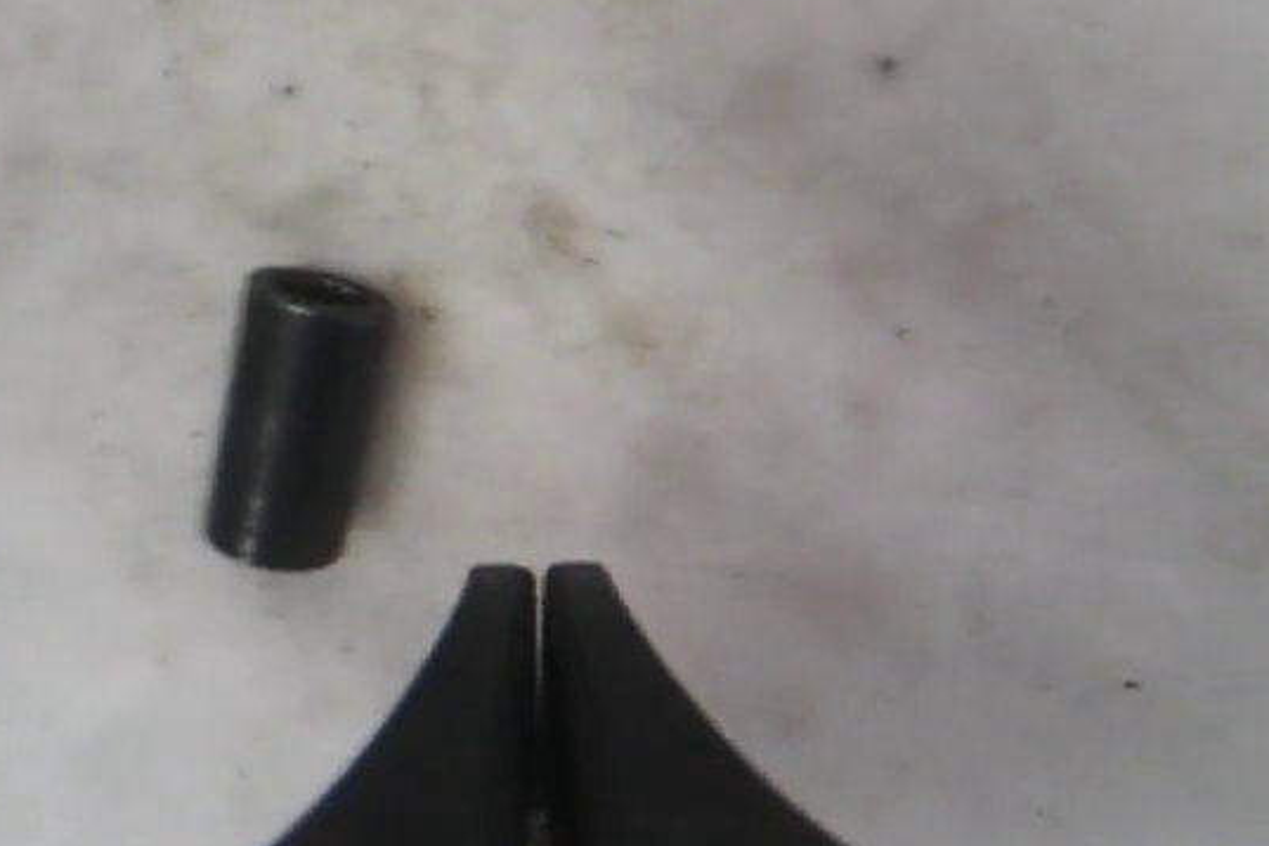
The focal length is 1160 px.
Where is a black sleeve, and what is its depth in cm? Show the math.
Position in the image: (303, 417)
Opposite edges: (276, 571), (326, 273)
Span in the image = sqrt((326 - 276)**2 + (571 - 273)**2) = 302 px
True span ~ 3.7 cm
Depth = focal length * true span / span in the image = 1160 * 3.7 / 302 = 14.2 cm
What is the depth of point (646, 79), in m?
0.137
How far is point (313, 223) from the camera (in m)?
0.144
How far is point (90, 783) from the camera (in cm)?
16.8
